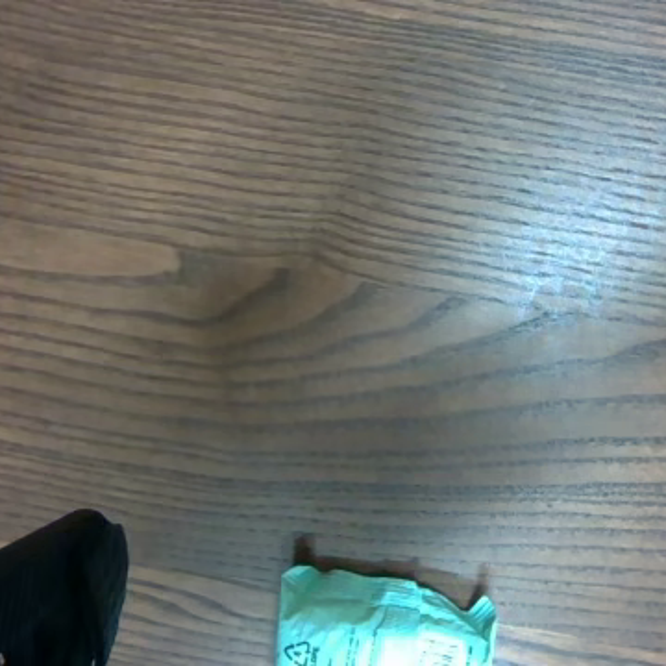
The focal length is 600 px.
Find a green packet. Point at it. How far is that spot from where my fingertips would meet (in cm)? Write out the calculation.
Where the fingertips would meet: pixel (395, 546), depth ≈ 9.5 cm
Green packet: pixel (359, 620), depth ≈ 20.9 cm
Ahead = object depth - fingertip depth = 20.9 - 9.5 = 11.4 cm
Right of the fingertips ≈ -1.4 cm
Down from the fingertips ≈ 6.6 cm
Total distance = √(ahead² + right² + down²) = √(11.4² + (-1.4)² + 6.6²) = 13.2 cm
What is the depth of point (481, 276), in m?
0.21
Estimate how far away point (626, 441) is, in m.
0.22
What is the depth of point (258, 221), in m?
0.21
